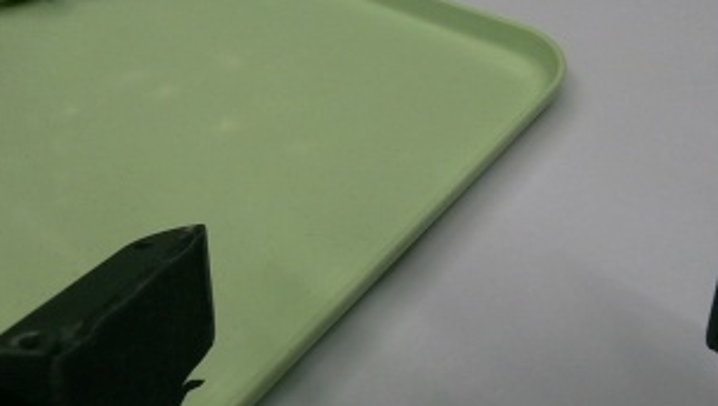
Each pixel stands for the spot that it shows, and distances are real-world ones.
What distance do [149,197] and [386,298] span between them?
10.1 cm

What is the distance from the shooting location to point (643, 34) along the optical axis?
0.785 ft

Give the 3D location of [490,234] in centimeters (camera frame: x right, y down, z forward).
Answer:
(4.5, 1.1, 17.2)

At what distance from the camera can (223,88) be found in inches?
9.52

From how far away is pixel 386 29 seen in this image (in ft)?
0.851

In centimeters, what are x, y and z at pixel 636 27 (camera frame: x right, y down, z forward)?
(13.9, -8.8, 24.4)

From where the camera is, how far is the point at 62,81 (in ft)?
0.860

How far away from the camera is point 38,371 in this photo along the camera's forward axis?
61 millimetres

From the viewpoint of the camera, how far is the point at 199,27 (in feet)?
0.928

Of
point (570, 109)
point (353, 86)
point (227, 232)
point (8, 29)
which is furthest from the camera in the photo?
point (8, 29)

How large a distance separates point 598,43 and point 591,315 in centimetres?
15.0

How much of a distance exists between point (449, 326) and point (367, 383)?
29 mm

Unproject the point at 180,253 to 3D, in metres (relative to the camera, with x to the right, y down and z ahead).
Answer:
(-0.028, 0.008, 0.084)

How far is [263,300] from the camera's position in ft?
0.540

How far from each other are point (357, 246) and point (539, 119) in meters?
0.096

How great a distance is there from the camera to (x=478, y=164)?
0.180 metres

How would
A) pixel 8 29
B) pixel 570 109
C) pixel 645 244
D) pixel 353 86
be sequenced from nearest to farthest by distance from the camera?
pixel 645 244 < pixel 570 109 < pixel 353 86 < pixel 8 29

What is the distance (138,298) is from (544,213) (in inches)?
5.48

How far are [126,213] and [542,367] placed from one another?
0.154 m

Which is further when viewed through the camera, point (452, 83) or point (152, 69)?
point (152, 69)

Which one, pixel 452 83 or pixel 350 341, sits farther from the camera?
pixel 452 83

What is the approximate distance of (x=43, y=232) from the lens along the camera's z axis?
197 mm

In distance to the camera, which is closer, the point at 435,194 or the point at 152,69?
the point at 435,194
